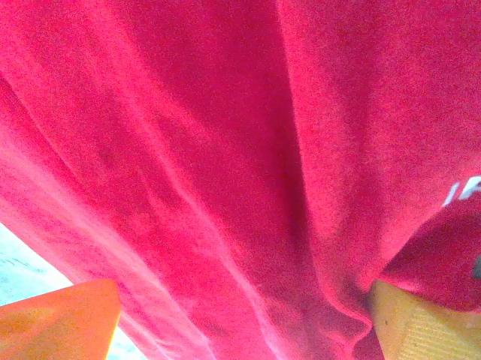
jaw tips to the red cloth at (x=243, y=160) forward along the gripper's axis = 1.2 centimetres
jaw alignment to the red cloth = left by 0.1 centimetres, up by 4.0 centimetres
